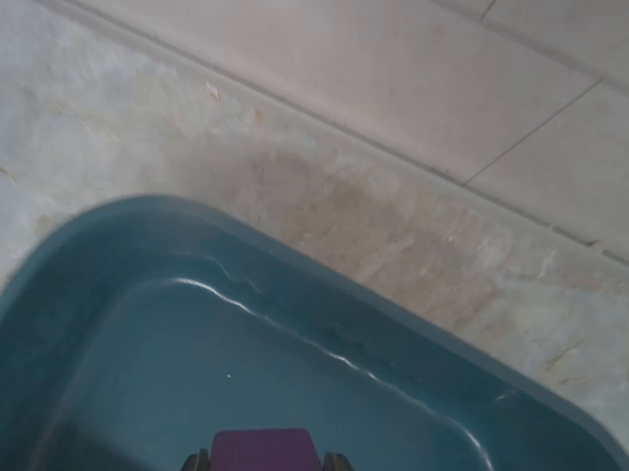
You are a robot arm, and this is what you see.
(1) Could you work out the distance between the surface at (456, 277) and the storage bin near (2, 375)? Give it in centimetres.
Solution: 22.3 cm
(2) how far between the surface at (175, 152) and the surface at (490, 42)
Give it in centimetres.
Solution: 15.9 cm
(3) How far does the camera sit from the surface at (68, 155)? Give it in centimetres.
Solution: 18.2 cm
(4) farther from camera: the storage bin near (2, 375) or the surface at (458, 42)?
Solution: The surface at (458, 42)
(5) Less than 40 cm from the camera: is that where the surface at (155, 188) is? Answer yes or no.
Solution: Yes
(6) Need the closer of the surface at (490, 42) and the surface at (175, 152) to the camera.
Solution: The surface at (490, 42)
